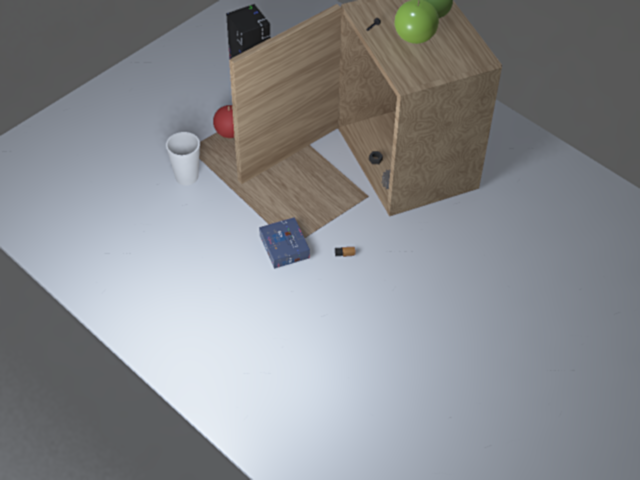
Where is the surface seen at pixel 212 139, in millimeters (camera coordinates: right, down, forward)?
(-227, -213, 2310)

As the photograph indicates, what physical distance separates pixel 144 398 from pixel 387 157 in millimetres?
999

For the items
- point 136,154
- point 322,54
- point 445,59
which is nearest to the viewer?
point 445,59

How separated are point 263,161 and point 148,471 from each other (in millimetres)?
920

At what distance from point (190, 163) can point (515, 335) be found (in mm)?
719

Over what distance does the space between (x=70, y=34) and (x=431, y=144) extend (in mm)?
2024

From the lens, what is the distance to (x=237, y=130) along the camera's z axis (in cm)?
210.8

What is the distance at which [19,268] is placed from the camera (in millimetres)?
2111

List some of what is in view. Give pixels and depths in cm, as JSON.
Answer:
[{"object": "box", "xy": [284, 242], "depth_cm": 210.0}]

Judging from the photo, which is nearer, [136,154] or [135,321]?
[135,321]

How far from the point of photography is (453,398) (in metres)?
1.92

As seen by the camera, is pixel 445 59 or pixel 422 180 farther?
pixel 422 180

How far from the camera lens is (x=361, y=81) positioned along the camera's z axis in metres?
2.24

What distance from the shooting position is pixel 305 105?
7.216ft

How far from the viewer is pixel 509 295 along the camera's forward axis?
2065 mm

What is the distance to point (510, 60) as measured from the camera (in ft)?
11.97

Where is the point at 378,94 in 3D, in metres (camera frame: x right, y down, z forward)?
(0.123, -0.305, 2.291)

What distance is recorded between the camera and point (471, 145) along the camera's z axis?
211.2 centimetres
